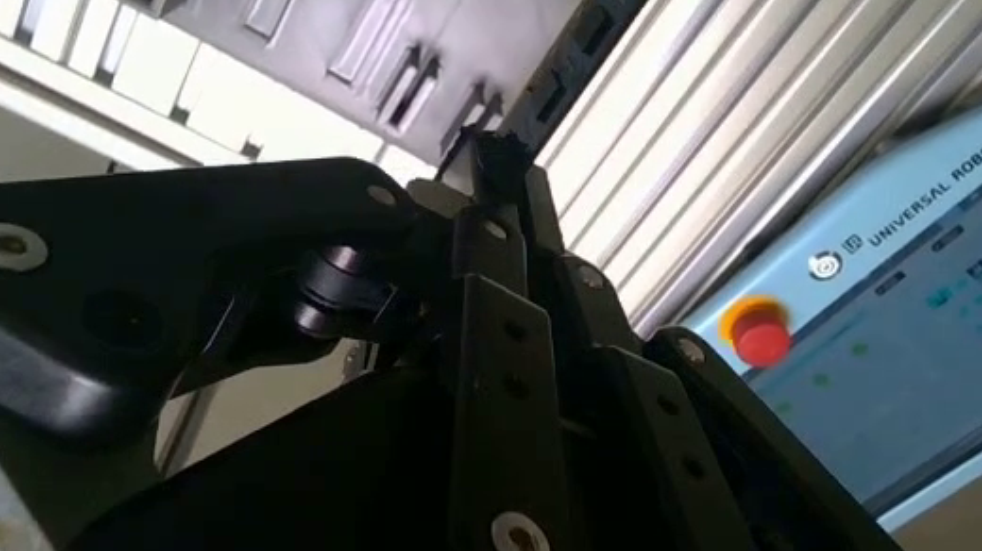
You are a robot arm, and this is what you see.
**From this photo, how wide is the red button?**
0.026 m.

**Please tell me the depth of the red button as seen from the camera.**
0.385 m.

